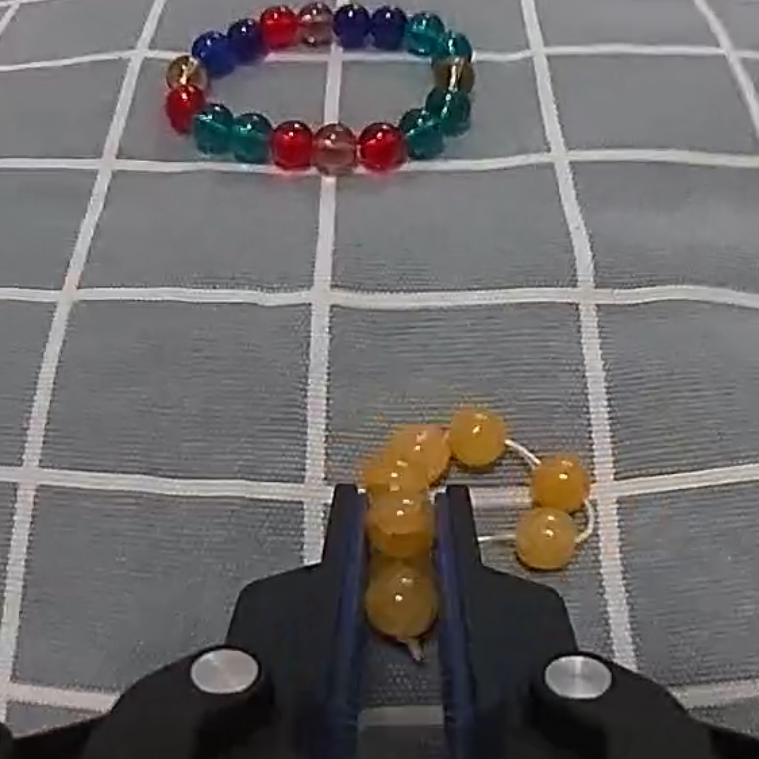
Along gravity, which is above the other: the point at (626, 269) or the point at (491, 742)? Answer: The point at (491, 742).
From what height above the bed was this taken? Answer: About 12.6 centimetres.
